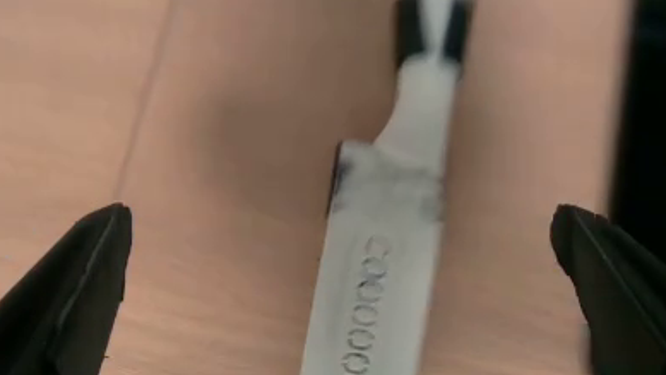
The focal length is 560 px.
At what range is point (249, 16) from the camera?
27.2 centimetres

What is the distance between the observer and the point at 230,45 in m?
0.267

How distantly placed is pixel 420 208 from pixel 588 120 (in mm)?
87

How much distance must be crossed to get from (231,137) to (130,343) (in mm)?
99

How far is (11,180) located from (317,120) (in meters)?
0.141

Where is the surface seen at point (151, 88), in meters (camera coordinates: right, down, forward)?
(-0.084, -0.046, 0.260)

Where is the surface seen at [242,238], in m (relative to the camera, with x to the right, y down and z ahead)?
(-0.039, 0.023, 0.238)

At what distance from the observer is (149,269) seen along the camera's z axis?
234mm

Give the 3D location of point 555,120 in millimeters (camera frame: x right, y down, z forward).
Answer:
(98, -29, 255)

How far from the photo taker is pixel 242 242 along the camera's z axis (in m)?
0.238

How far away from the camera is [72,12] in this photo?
0.272 m

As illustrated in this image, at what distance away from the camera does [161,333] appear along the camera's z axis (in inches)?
8.91

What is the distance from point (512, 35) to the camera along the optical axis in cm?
26.8

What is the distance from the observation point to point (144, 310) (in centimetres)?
22.9

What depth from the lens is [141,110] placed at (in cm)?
25.6

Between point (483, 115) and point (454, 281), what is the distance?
0.076 m

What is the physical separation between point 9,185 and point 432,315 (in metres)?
0.195

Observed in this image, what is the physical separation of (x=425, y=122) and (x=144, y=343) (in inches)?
5.89
